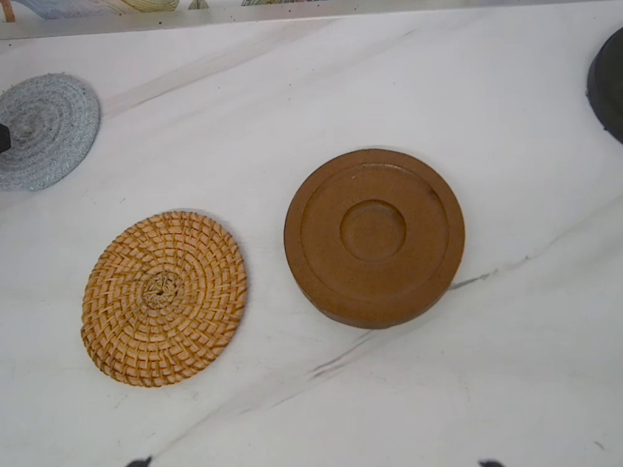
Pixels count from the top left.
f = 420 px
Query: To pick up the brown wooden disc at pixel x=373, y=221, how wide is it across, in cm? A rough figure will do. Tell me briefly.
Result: Maybe 11cm.
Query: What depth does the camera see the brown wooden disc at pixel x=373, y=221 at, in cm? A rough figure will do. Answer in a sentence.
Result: The brown wooden disc at pixel x=373, y=221 sits about 26cm away.
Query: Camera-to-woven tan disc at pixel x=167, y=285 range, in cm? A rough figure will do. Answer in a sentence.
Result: The camera is 26cm from the woven tan disc at pixel x=167, y=285.
